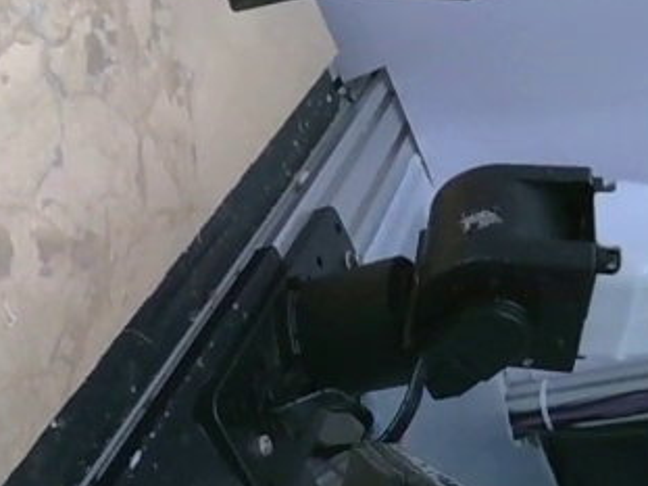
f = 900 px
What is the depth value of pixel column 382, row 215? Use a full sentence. The distance between the lens and pixel column 382, row 215 is 24.9 in.
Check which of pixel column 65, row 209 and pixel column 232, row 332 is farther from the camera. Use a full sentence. Of pixel column 65, row 209 and pixel column 232, row 332, the one farther from the camera is pixel column 232, row 332.
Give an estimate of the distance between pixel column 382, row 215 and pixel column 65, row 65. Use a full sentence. Taking depth into account, pixel column 382, row 215 and pixel column 65, row 65 are 12.1 in apart.
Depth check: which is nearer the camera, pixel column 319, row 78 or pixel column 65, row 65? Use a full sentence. Measured from the camera, the closer of pixel column 319, row 78 and pixel column 65, row 65 is pixel column 65, row 65.
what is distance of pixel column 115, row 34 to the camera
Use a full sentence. Seen from the camera, pixel column 115, row 34 lies at a depth of 16.0 in.
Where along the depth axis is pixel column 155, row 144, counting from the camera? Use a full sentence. Pixel column 155, row 144 appears at a camera distance of 16.4 in.
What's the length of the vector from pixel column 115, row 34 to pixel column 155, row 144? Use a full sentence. Measured in 3D, the distance from pixel column 115, row 34 to pixel column 155, row 144 is 2.1 in.
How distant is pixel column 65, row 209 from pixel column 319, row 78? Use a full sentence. The Euclidean distance from pixel column 319, row 78 to pixel column 65, row 209 measures 12.1 in.
